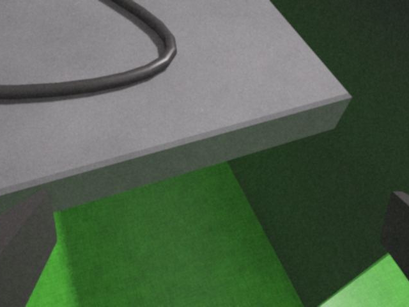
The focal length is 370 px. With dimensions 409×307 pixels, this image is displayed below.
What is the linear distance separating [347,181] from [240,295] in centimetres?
50.5

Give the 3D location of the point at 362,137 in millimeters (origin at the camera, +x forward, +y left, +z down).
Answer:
(647, -268, -28)

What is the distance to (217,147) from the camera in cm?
18.8

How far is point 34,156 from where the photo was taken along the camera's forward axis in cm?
16.1

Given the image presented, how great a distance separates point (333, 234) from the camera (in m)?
0.812

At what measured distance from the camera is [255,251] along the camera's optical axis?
44.43 inches

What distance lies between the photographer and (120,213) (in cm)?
116.1

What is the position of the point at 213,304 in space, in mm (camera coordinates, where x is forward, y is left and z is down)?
(1029, -23, 413)

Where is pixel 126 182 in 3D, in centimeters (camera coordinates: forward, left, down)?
(18.1, 3.8, 1.4)

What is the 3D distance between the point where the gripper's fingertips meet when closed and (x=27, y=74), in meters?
0.135

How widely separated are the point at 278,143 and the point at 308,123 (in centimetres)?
1.9

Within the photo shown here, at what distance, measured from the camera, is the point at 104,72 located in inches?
7.67

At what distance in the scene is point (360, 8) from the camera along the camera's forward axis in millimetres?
574

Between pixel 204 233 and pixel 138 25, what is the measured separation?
0.981 m

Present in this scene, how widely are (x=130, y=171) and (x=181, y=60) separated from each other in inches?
2.77

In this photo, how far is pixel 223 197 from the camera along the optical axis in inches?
48.23

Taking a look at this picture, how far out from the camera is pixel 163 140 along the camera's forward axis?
172 millimetres

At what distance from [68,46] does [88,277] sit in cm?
96.2

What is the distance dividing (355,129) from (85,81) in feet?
1.884
